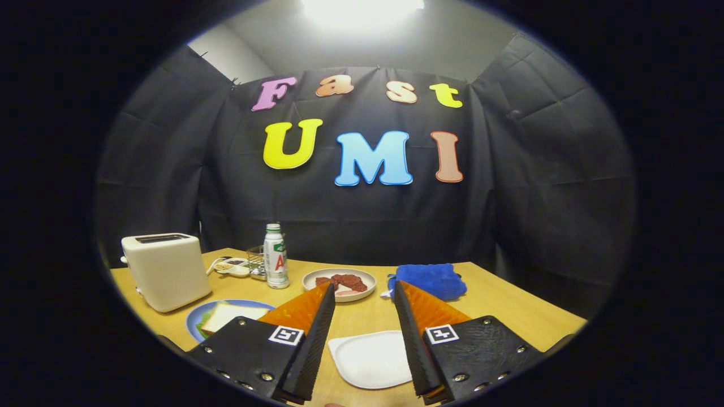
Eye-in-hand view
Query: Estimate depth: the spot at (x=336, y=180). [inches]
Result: 33.3 inches
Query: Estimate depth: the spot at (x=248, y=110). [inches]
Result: 32.5 inches
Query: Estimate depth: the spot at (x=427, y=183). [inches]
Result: 33.6 inches
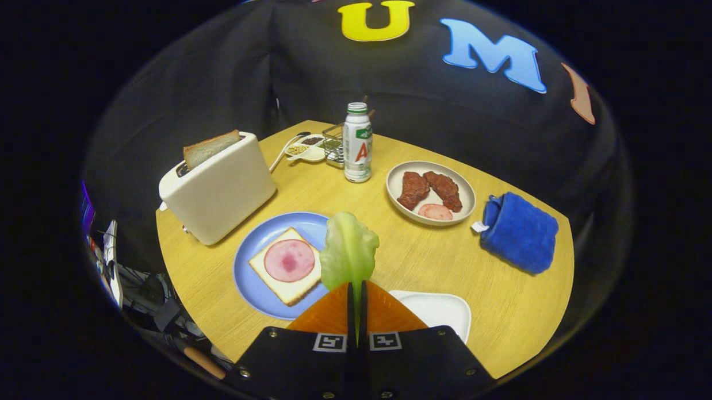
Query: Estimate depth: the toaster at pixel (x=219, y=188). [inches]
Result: 10.6 inches
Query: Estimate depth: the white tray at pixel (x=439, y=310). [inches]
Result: 8.1 inches
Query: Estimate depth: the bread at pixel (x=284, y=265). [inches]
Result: 9.8 inches
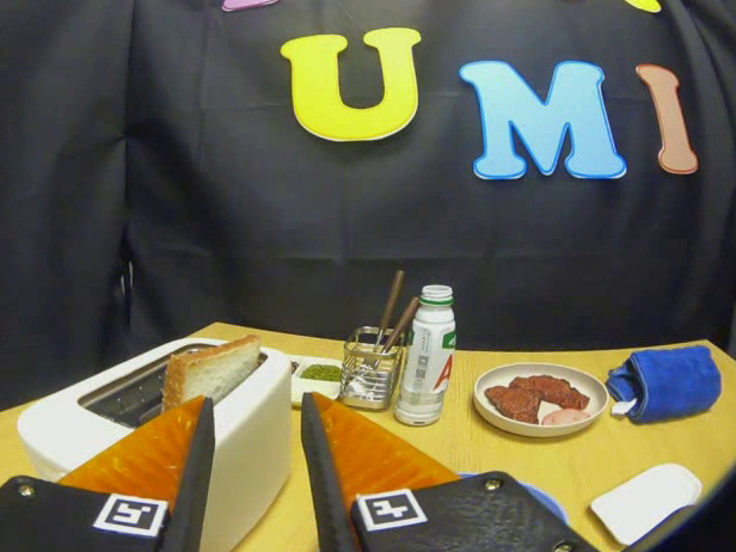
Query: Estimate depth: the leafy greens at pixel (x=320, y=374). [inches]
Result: 23.6 inches
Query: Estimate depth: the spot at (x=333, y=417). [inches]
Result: 5.0 inches
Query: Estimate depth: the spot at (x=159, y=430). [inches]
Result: 4.2 inches
